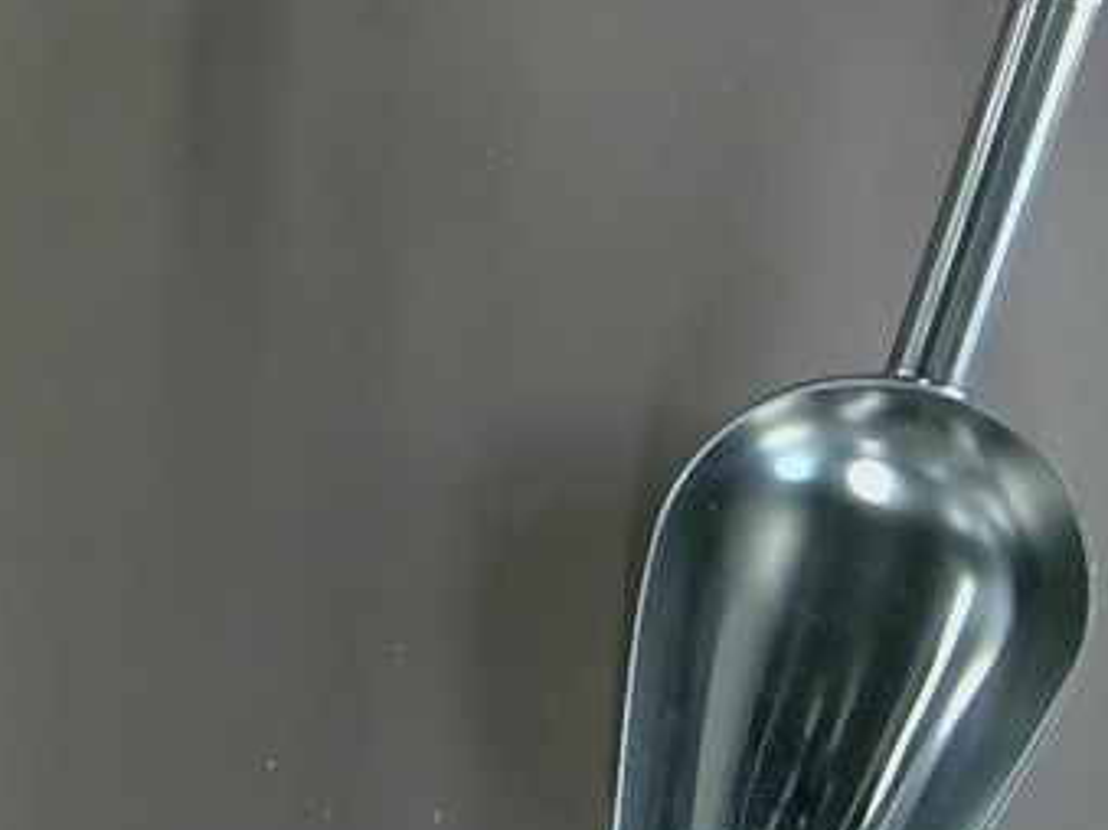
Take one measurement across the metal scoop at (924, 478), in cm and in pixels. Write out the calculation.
Physical size: about 7.7 cm
Edges: (756, 407), (1084, 547)
Apparent size = sqrt((1084 - 756)^2 + (547 - 407)^2) = 357 px
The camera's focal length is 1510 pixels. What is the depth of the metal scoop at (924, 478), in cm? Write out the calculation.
Distance = focal length * physical size / apparent size = 1510 * 7.7 / 357 = 32.6 cm
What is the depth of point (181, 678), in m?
0.382
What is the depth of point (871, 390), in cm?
32.9
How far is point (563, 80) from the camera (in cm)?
38.8
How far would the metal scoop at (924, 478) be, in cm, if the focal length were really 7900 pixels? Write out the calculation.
Distance = focal length * physical size / apparent size = 7900 * 7.7 / 357 = 170.4 cm
